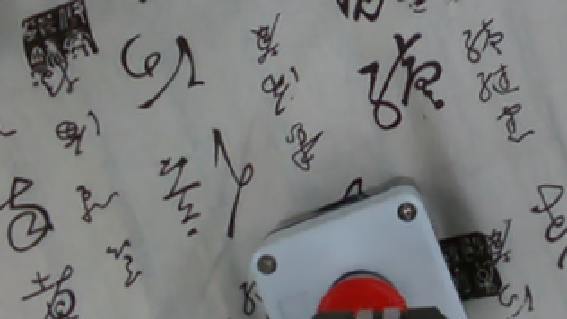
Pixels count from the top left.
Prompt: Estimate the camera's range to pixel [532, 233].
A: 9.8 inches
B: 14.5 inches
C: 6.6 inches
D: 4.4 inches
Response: B

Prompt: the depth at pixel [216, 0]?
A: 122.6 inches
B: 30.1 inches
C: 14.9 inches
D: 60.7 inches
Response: C

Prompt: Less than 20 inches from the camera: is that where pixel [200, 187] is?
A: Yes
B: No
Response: A

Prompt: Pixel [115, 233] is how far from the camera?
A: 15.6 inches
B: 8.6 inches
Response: A

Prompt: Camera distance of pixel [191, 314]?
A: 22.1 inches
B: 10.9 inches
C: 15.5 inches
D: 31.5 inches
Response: C

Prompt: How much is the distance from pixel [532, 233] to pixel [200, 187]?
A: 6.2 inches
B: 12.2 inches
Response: A

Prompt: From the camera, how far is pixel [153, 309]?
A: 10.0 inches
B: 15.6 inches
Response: B

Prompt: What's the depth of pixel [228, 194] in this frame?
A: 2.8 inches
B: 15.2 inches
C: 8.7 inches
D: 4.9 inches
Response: B

